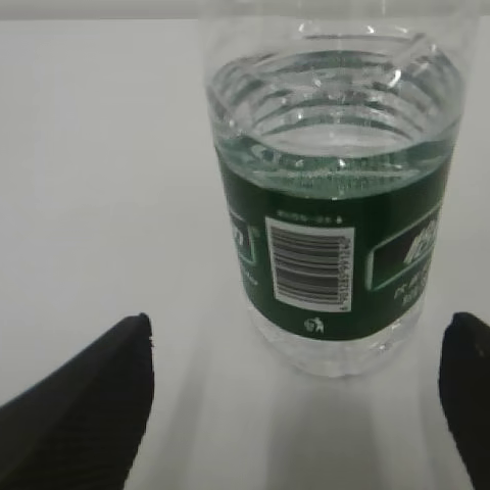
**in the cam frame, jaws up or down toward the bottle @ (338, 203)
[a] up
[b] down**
a

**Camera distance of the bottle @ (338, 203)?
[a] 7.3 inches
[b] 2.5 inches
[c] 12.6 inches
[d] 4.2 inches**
d

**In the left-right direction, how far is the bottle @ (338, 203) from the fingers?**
0.4 inches to the right

